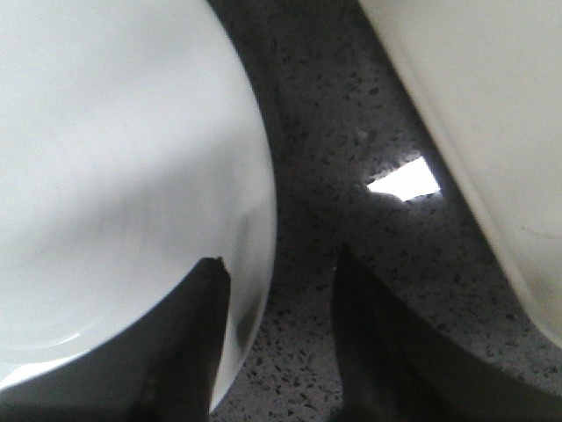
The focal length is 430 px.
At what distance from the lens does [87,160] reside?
13.1cm

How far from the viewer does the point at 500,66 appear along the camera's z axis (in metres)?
0.12

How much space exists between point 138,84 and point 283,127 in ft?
0.14

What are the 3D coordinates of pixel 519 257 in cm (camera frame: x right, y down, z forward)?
(6.6, 1.8, 12.1)

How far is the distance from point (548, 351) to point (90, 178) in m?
0.15

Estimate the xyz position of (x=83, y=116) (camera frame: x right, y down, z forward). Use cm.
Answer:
(-5.9, -2.2, 12.9)

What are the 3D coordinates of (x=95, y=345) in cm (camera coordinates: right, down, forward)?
(-5.9, 4.9, 13.8)

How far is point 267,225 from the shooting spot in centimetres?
12.8

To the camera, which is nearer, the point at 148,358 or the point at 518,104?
the point at 148,358

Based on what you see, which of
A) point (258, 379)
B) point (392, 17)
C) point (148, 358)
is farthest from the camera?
point (258, 379)

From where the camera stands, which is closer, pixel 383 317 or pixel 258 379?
pixel 383 317

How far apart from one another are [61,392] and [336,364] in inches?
3.55

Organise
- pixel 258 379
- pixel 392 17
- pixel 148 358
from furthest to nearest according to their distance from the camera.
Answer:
pixel 258 379 > pixel 392 17 > pixel 148 358

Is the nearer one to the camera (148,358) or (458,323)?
(148,358)

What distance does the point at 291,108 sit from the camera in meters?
0.12

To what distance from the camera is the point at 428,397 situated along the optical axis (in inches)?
2.66

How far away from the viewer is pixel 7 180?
134 millimetres

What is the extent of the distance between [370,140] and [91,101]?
0.270 ft

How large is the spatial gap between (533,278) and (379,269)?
0.04 meters

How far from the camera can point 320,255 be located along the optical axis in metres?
0.13

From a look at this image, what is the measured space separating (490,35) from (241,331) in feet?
0.36

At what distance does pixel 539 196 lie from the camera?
0.12 meters

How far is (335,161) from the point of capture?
0.413 ft
